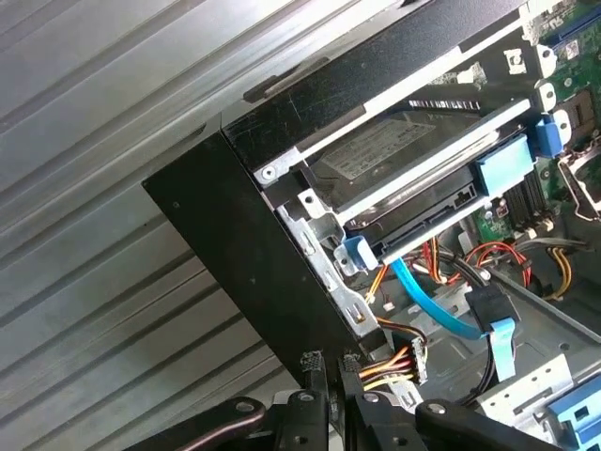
* **3D distance between the point at (156, 370) and the point at (132, 231):** 145 mm
* **the disk at (399, 151) range from camera:** 221 mm
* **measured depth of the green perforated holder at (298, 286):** not in the image
* **nearest to cam (the point at (421, 147)|the point at (214, 350)):** the point at (421, 147)
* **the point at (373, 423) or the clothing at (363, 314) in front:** can't see any clothing
